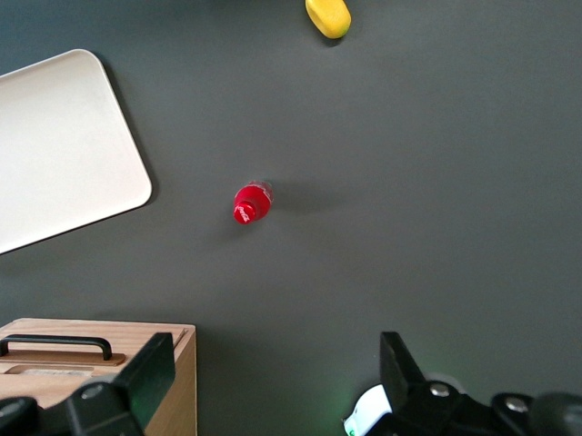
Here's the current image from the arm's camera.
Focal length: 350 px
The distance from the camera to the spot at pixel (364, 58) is 0.561 m.
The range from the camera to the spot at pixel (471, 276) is 0.625 m.
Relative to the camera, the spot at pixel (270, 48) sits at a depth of 0.558 m.
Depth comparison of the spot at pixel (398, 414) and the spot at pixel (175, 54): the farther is the spot at pixel (175, 54).
